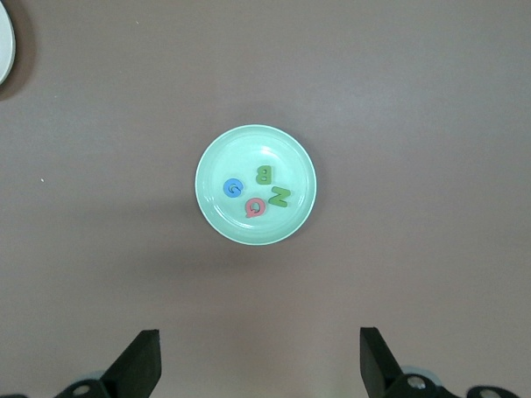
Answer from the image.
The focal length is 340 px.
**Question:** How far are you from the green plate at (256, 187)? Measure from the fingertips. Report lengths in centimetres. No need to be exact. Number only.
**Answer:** 43

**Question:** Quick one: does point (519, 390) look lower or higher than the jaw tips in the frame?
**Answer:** lower

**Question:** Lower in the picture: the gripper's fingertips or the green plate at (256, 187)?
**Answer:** the gripper's fingertips

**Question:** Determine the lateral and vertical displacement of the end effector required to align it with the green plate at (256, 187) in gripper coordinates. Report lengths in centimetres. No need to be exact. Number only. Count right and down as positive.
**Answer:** [-3, -5]

